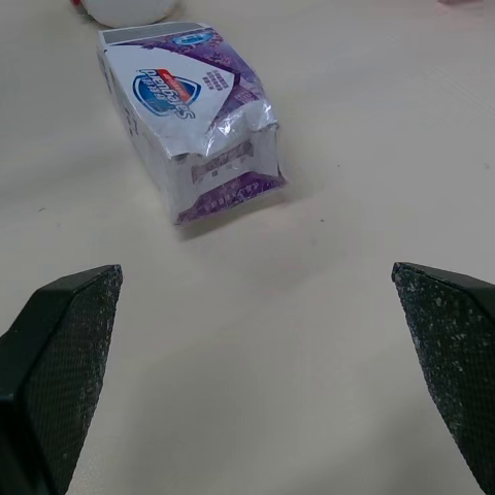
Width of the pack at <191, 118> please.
Approximately 6.2 cm
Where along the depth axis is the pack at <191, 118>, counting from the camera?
Approximately 15.9 cm
